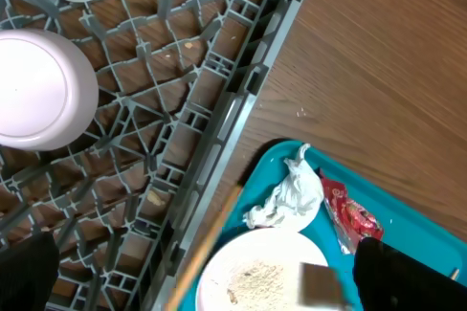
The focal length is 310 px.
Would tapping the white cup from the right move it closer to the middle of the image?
no
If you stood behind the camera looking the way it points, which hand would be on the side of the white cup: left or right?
left
